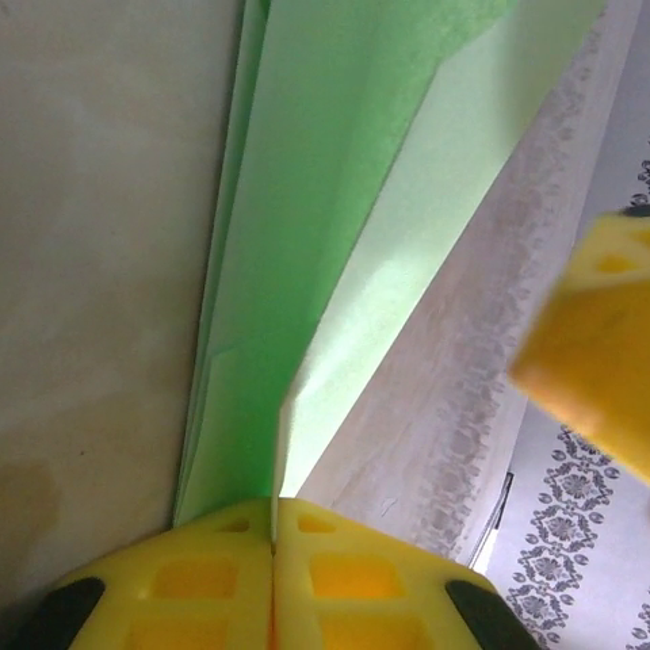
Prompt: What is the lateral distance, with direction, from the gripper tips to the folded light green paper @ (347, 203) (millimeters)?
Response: 11 mm to the right.

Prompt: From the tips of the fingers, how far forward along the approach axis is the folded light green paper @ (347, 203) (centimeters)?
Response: 1.1 cm.

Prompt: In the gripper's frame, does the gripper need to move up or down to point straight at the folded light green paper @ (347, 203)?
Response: Up.

